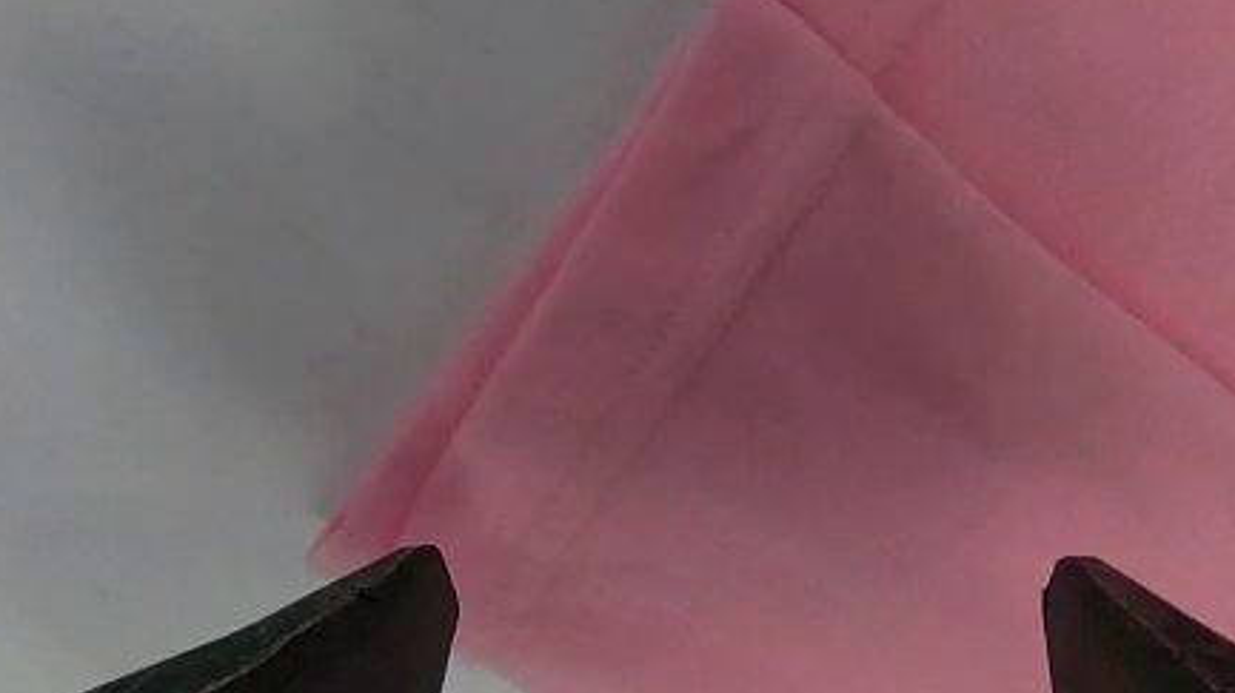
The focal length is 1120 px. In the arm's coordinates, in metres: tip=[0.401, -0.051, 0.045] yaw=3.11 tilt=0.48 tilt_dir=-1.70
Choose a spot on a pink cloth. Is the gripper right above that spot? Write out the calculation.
Pink cloth: pixel (1176, 169)
Where the gripper would land: (741, 496)
Gap right in the picture ≈ 0.059 m
Gap up in the picture ≈ 0.050 m
Picture right, in the arm's axes = (cos(yaw), sin(yaw)) = (cos(3.11), sin(3.11)) = (-1.000, 0.032)
Picture up, in the arm's axes = (-sin(yaw), cos(yaw)) = (-0.032, -1.000)
Move = gap right × picture right + gap up × picture up = 0.059 × (-1.000, 0.032) + 0.050 × (-0.032, -1.000) = (-0.061, -0.048) m
New position = tip + move = (0.401, -0.051) + (-0.061, -0.048) = (0.340, -0.099) m
Length of the move = √((-0.061)² + (-0.048)²) = 0.078 m
Lined up (within 0.02 m)? 0.078 ≥ 0.02, so no
